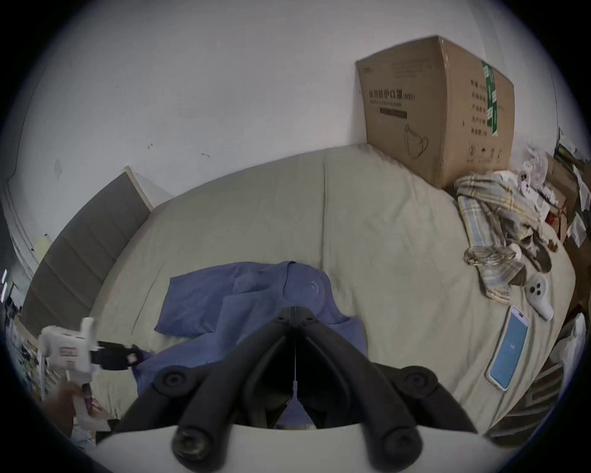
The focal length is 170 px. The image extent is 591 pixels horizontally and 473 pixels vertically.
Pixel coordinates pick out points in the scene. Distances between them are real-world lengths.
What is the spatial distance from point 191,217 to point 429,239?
78.8 cm

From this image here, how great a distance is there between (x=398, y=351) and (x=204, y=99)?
3.807 ft

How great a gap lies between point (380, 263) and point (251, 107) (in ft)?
2.963

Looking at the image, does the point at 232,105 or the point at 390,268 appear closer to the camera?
the point at 390,268

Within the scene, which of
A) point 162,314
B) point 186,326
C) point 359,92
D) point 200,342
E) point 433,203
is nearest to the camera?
point 200,342

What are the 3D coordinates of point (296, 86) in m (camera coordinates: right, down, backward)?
(0.008, -0.750, -0.661)

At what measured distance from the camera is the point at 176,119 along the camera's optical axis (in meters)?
0.672

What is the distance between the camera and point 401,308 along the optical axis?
22.7 cm

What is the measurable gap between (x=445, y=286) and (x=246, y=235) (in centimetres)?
46.5

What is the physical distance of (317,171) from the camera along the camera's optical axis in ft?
2.150

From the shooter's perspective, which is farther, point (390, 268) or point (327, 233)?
point (327, 233)

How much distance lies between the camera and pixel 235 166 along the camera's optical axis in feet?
3.004

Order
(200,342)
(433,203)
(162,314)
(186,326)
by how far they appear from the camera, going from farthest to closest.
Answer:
(433,203), (162,314), (186,326), (200,342)

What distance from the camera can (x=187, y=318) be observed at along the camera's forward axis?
27.9 cm

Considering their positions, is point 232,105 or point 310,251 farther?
point 232,105

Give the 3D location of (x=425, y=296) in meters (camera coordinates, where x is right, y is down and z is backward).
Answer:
(0.216, 0.099, -0.227)

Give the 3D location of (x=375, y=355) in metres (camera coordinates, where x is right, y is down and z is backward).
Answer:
(0.111, 0.165, -0.189)

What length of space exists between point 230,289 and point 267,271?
8.2 centimetres

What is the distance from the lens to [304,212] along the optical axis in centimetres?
46.4

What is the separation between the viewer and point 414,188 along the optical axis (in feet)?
1.449

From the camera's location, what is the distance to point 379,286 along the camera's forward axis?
265 mm

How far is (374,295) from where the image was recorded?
0.842 ft

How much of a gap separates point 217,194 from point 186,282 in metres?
0.492
